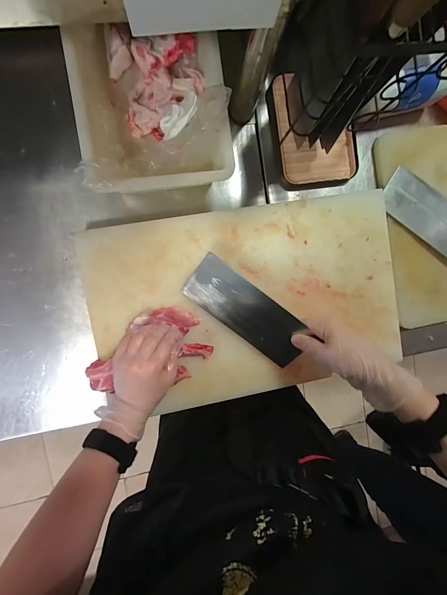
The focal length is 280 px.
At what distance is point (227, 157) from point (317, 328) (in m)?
0.269

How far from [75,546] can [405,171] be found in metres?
0.690

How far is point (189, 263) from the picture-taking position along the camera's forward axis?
43.0cm

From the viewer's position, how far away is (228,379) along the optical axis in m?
0.445

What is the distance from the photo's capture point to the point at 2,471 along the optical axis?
45.91 inches

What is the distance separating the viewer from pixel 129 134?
0.416 metres

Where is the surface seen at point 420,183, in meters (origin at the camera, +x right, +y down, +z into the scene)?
(0.346, -0.201, 0.486)

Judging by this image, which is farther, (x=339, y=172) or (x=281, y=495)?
(x=339, y=172)

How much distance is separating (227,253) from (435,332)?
43.4 centimetres

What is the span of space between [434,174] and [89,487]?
699 mm

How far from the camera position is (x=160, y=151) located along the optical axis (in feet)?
1.312

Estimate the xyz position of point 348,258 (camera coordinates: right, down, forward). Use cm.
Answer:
(20.9, -6.5, 46.1)

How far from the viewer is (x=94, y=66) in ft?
1.229

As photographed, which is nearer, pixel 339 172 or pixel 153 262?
pixel 153 262

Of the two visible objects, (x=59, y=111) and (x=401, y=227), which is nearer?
(x=59, y=111)

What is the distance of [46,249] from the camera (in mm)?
440

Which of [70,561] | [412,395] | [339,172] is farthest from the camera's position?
[339,172]

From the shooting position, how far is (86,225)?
0.443 m

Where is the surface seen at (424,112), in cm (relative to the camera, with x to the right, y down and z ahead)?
(35.7, -33.0, 49.3)

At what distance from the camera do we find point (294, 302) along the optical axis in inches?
17.84

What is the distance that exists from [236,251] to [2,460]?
1.419 metres

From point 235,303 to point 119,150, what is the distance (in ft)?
0.911

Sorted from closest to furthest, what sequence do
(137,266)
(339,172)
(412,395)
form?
(412,395), (137,266), (339,172)
